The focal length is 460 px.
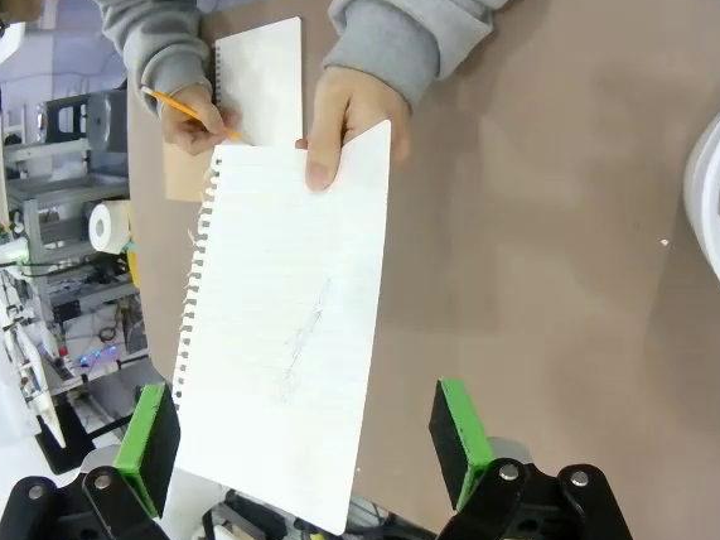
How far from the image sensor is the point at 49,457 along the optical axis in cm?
186.0

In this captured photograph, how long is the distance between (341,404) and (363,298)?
0.06m

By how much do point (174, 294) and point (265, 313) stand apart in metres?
0.49

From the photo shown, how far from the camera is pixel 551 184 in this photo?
12.92 inches

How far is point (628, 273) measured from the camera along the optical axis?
30.6cm

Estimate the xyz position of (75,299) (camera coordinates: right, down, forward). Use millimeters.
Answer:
(-1458, 143, 2034)

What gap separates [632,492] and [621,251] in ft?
0.73

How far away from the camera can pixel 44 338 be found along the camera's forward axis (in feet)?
7.14

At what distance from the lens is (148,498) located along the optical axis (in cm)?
9.9

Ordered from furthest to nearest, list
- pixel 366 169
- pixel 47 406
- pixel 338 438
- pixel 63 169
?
pixel 63 169, pixel 47 406, pixel 366 169, pixel 338 438

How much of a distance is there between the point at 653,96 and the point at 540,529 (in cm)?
30.3

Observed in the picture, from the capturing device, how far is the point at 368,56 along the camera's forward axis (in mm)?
266

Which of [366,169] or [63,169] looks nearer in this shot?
[366,169]

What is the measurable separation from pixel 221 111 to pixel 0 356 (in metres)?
2.06

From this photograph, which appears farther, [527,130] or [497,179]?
[497,179]

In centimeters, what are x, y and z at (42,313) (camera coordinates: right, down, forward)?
(-152.9, 20.0, 183.2)

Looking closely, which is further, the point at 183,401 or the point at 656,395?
the point at 656,395

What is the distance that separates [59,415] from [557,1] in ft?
9.25

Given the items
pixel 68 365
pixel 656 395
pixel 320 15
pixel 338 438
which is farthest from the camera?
pixel 68 365

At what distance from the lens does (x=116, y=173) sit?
2429 mm

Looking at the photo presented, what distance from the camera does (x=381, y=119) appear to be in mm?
258

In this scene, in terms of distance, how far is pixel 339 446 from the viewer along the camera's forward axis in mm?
221

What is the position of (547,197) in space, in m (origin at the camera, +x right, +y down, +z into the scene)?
(0.145, -0.057, 0.332)
